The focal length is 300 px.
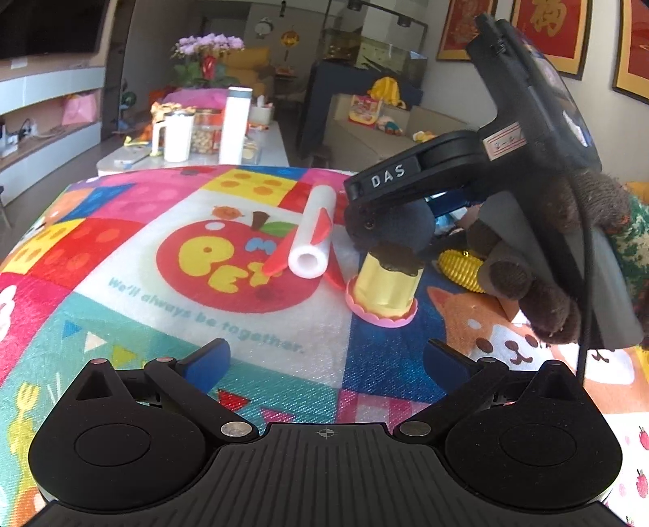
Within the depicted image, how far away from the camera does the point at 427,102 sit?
2.253m

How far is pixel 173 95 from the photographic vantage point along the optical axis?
95.4 cm

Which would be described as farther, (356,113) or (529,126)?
(356,113)

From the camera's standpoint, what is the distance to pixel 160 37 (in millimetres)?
2477

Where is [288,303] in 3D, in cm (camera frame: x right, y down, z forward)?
(-2.5, 2.4, 19.9)

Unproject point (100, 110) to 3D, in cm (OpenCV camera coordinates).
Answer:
(-195.7, -137.1, 182.6)

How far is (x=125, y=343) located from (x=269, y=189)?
0.816 ft

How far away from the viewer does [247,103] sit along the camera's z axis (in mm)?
661

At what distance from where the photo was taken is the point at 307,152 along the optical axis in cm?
235.1

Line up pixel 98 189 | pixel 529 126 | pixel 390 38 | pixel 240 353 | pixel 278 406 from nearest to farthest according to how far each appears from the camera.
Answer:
pixel 529 126 → pixel 278 406 → pixel 240 353 → pixel 98 189 → pixel 390 38

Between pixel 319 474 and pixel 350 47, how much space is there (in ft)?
9.705

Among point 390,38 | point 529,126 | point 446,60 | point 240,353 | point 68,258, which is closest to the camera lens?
point 529,126

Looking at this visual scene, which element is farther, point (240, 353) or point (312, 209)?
point (312, 209)

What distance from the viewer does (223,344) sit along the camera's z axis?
0.396 feet

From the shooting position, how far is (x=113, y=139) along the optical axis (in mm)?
2106

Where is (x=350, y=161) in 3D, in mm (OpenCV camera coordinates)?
(140, -596, 1635)

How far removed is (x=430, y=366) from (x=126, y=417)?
0.116m

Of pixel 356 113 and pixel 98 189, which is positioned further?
pixel 356 113

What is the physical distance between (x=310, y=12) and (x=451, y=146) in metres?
5.972

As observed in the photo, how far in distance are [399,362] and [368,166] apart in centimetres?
134.8

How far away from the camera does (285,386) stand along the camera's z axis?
0.478 feet

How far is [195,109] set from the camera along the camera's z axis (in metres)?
0.780

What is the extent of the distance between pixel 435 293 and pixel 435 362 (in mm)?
137
